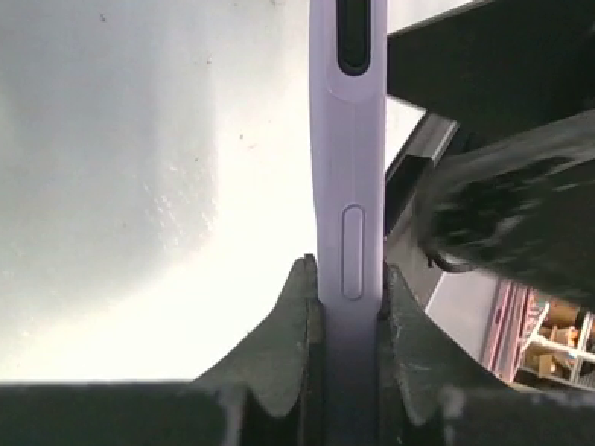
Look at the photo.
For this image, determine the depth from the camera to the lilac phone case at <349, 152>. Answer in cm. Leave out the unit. 9.6
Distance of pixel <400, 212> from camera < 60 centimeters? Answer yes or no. Yes.
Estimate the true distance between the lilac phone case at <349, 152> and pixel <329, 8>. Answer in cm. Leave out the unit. 2.3
